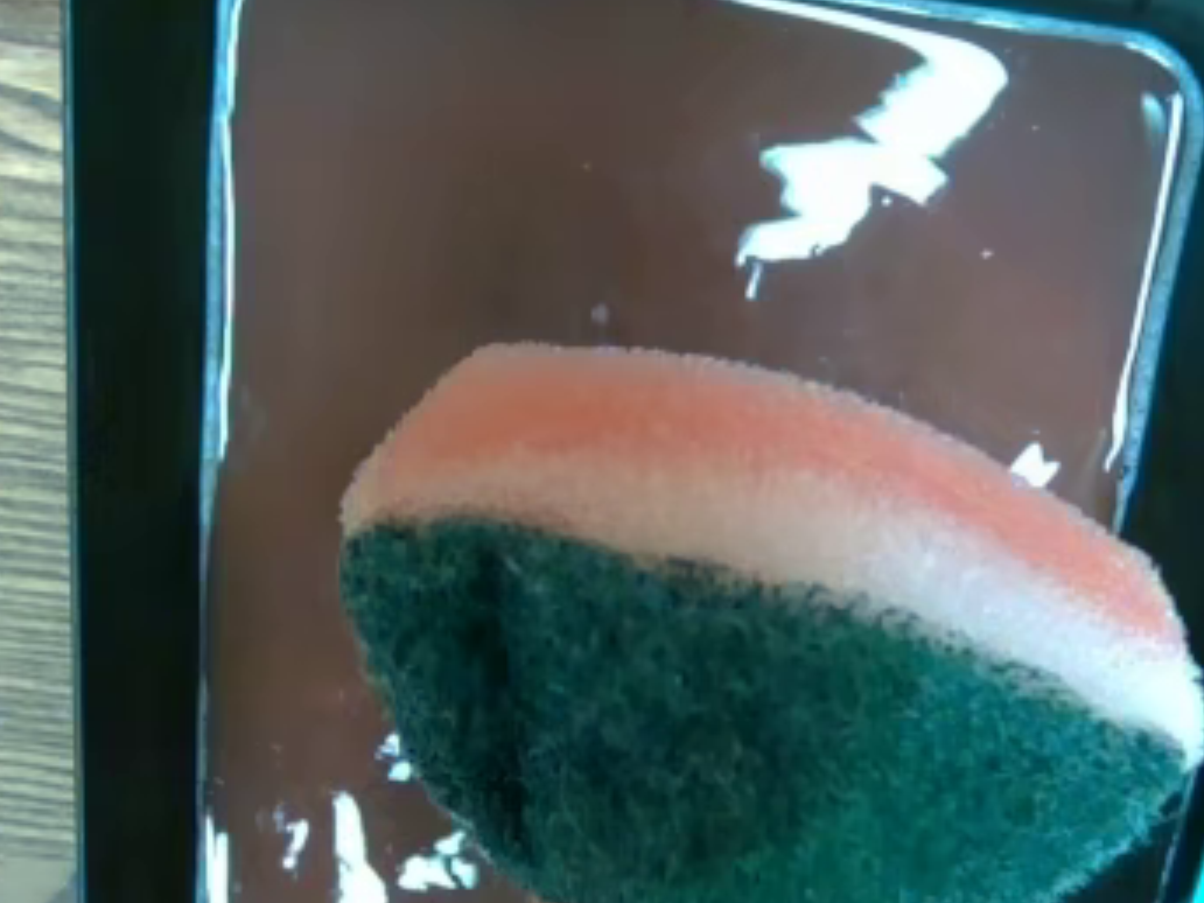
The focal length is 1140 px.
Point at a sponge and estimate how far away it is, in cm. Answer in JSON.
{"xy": [782, 670], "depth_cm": 6.0}
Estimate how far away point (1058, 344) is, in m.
0.21
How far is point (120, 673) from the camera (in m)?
0.20
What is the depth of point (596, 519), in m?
0.06
